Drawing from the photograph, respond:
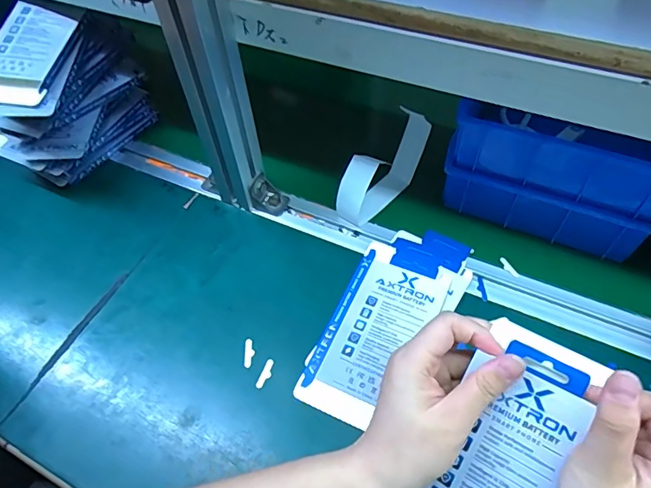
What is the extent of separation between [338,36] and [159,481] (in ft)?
1.218

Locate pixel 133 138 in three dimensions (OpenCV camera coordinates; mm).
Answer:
(-247, -136, 595)

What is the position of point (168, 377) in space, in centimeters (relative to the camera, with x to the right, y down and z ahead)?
(-13.8, 11.8, 40.9)

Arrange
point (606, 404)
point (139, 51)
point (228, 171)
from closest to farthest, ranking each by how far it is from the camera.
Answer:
point (606, 404), point (228, 171), point (139, 51)

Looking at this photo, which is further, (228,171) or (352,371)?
(228,171)

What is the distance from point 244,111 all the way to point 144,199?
0.176 metres

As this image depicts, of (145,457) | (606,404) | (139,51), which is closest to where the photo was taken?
(606,404)

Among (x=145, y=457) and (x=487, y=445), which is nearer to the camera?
(x=487, y=445)

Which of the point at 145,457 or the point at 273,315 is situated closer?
the point at 145,457

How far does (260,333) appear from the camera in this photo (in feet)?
1.407

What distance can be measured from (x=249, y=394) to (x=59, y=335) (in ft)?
0.643

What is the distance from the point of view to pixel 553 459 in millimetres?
275

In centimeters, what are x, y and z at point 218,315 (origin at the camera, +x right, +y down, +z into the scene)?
(-10.2, 6.7, 44.0)

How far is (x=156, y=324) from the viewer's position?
1.435 feet

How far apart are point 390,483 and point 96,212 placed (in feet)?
1.421

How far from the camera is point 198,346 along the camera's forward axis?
0.425 m

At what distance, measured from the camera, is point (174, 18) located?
351 millimetres

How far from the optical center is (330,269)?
18.62 inches

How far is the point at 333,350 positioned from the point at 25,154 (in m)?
0.397

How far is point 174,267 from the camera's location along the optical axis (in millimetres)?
475

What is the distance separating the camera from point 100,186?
1.833 ft

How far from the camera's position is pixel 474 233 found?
0.484m

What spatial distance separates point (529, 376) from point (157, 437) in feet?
0.958
